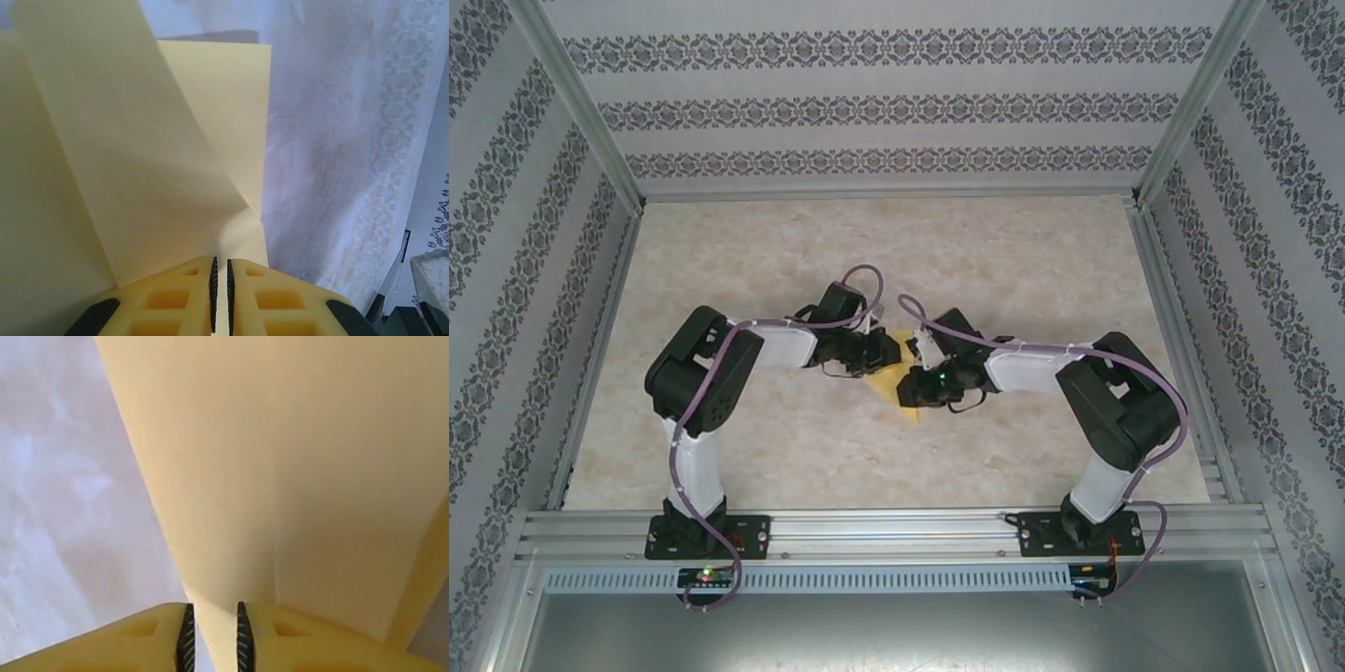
Q: Based on the wrist camera image, which vertical direction must the end effector shift to point directly at the paper located at x=347, y=412? Use a full sentence. Answer: Going by the hand-eye camera, the hand must shift toward the paper located at x=347, y=412 up.
Exercise: find the lateral displacement from the fingertips to the paper located at x=347, y=412. Use a full sentence. Answer: The left-right offset of the paper located at x=347, y=412 with respect to the end effector is 0.8 in to the right.
Report the distance the paper located at x=347, y=412 lies ahead of the fingertips along the gripper's heading. Use a full sentence. Answer: Counting only the direction the gripper points, the paper located at x=347, y=412 is ahead of the jaw tips by 0.2 in.
